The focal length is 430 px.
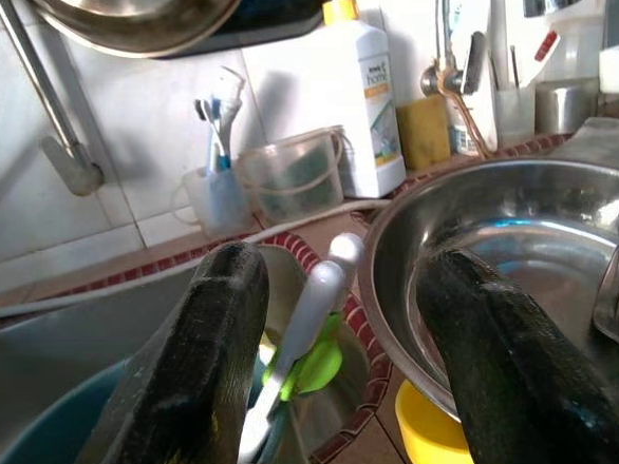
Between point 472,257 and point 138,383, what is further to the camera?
point 472,257

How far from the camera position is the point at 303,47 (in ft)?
1.795

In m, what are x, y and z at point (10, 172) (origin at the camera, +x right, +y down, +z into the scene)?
(-0.346, -0.069, 0.487)

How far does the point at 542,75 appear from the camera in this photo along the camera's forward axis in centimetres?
62.5

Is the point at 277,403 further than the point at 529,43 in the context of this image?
No

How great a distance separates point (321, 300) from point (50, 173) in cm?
51.2

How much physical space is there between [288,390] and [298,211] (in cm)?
36.6

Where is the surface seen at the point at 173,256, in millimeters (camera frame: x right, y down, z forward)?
(-163, 30, 506)

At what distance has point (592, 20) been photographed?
1.975ft

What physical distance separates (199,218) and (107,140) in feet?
0.472

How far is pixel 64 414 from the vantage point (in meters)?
0.147

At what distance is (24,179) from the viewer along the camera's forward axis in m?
0.494

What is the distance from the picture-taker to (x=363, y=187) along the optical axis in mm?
525

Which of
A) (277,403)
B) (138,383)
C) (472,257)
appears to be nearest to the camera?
(138,383)

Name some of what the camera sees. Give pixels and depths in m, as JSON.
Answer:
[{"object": "utensils", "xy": [311, 309], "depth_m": 0.105}]

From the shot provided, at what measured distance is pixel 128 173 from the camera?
528 mm

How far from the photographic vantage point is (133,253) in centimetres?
54.5

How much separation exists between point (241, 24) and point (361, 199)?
0.249m
